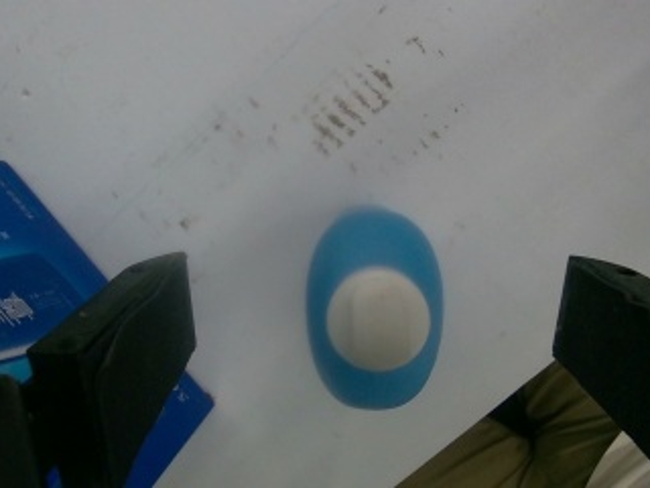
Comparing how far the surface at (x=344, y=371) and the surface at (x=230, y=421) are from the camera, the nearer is the surface at (x=344, y=371).
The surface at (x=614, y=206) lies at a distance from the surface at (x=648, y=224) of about 0.028 meters.
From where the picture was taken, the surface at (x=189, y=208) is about 0.331 meters away.
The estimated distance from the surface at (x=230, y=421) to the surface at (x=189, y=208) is 0.168 meters.
